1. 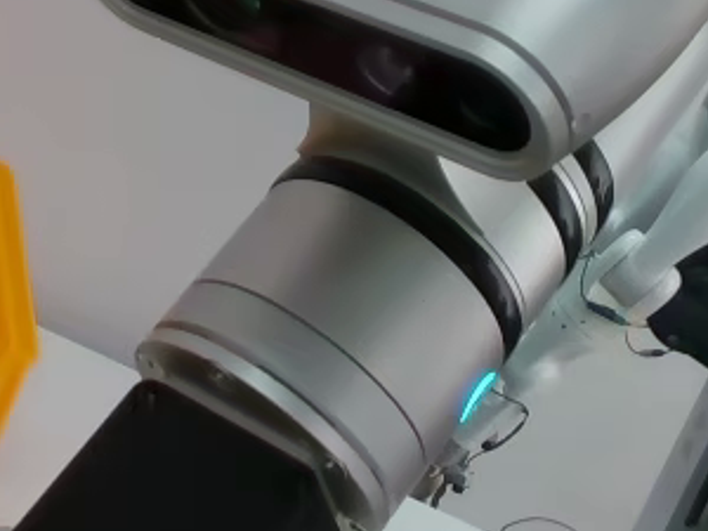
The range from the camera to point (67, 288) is eighty centimetres.
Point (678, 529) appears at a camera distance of two hundred five centimetres.
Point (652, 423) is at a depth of two hundred thirty-four centimetres.
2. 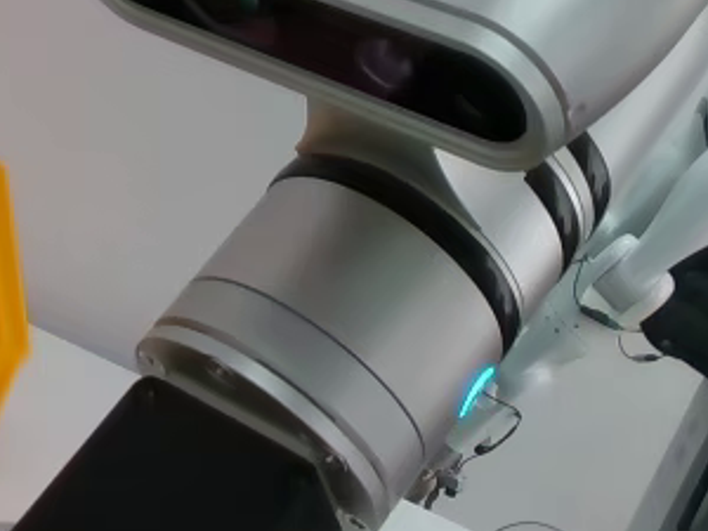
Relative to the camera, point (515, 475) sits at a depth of two hundred thirty-six centimetres.
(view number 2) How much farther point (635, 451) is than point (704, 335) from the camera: thirty-eight centimetres.
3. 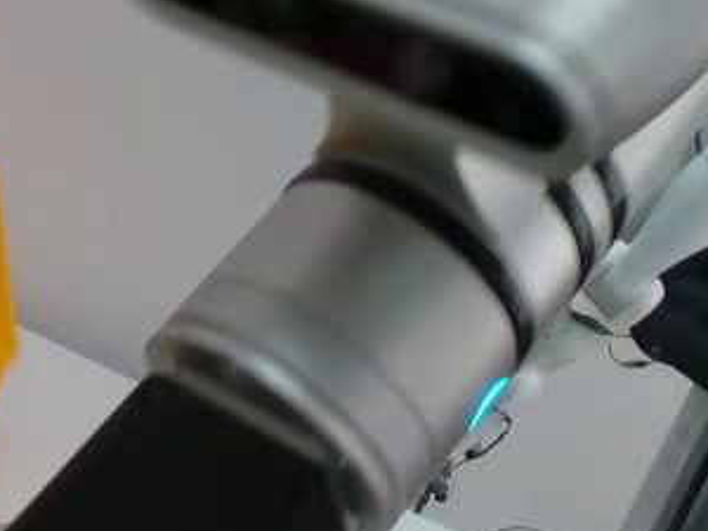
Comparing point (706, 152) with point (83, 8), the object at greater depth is point (706, 152).
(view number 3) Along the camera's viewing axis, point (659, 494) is two hundred eight centimetres out.
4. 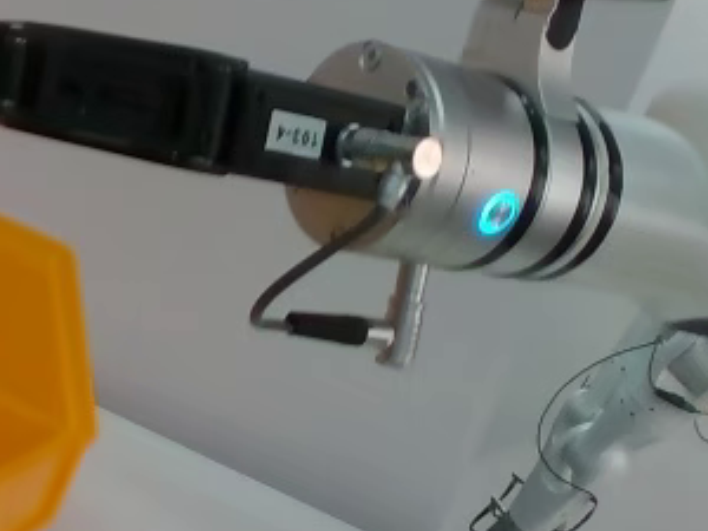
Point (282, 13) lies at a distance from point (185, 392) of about twenty-two centimetres.
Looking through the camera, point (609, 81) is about seventy-seven centimetres away.
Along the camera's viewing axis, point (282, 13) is seventy-eight centimetres out.
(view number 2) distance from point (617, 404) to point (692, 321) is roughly forty centimetres
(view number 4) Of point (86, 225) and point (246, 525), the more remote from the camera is point (86, 225).
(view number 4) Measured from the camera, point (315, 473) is eighty-one centimetres away.
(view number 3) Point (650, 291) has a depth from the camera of one hundred eighty-seven centimetres.
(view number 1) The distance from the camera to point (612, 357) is two hundred thirty-two centimetres.
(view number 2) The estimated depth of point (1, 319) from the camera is fifty-one centimetres.
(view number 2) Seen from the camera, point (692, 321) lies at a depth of one hundred ninety-seven centimetres.
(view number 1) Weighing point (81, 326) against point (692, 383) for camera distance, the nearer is point (81, 326).
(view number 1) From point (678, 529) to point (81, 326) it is one hundred forty-three centimetres.
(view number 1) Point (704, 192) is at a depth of one hundred eighty-three centimetres.
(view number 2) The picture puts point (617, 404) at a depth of two hundred thirty-four centimetres.
